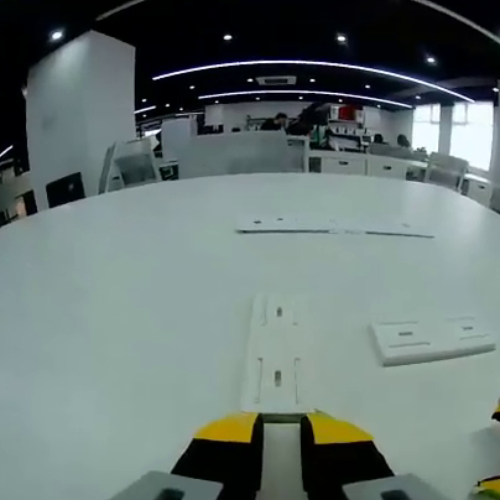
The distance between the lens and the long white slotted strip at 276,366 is 16.3 centimetres.
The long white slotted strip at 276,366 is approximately 4.1 centimetres in width.
